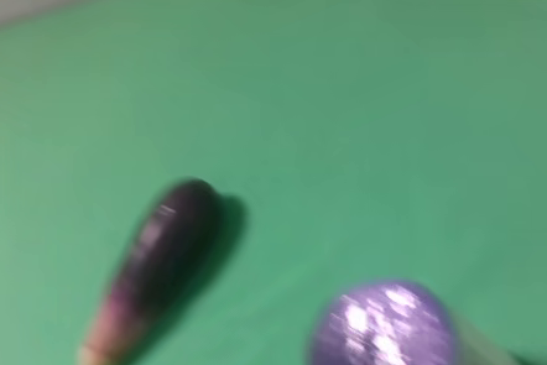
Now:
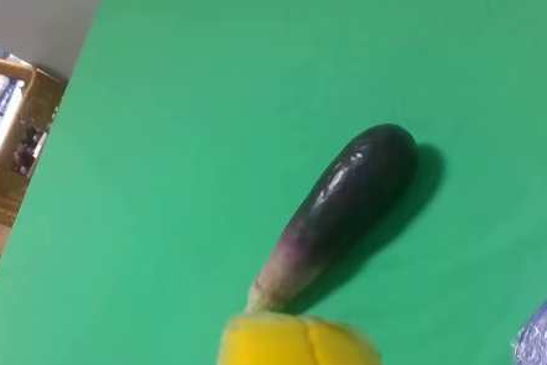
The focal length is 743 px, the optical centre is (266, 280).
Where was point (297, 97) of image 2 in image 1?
[110, 163]
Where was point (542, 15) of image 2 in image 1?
[313, 75]
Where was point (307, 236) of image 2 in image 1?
[129, 291]
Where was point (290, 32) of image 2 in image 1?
[97, 104]
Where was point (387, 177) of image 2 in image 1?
[198, 227]
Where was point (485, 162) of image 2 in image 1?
[281, 206]
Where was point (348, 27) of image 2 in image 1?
[150, 96]
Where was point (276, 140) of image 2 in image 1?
[93, 205]
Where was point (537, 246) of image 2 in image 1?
[331, 274]
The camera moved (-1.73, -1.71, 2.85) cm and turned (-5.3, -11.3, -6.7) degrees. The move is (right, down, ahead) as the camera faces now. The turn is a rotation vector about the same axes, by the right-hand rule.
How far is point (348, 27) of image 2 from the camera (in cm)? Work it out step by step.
Match in image 1: (150, 96)
Lens distortion: small
With the camera's turn undone = (150, 96) rotated by (5.3, 11.3, 6.7) degrees = (323, 19)
Disparity in x = 323 - 348 = -25 px
Pixels from centre = 323 - 266 = 57 px
Depth = (focal length * move right - pixels from centre * move ahead) / disparity = (743 * (-1.73) - 57 * 2.85) / (-25) = (-1285.39 - 162.45) / (-25) = -1447.84 / (-25) = 57.9 cm
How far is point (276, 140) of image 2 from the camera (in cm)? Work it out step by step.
Match in image 1: (93, 205)
Lens distortion: small
With the camera's turn undone = (93, 205) rotated by (5.3, 11.3, 6.7) degrees = (255, 126)
Disparity in x = 255 - 276 = -21 px
Pixels from centre = 255 - 266 = -11 px
Depth = (focal length * move right - pixels from centre * move ahead) / disparity = (743 * (-1.73) - (-11) * 2.85) / (-21) = (-1285.39 - (-31.35)) / (-21) = -1254.04 / (-21) = 59.7 cm
